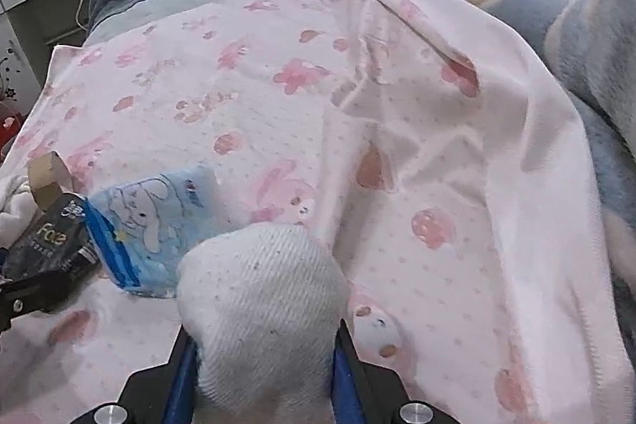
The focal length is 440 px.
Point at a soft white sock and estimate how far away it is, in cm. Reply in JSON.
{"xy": [260, 329], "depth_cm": 9.6}
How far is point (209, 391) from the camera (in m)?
0.097
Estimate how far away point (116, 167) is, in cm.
32.0
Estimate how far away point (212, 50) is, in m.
0.473
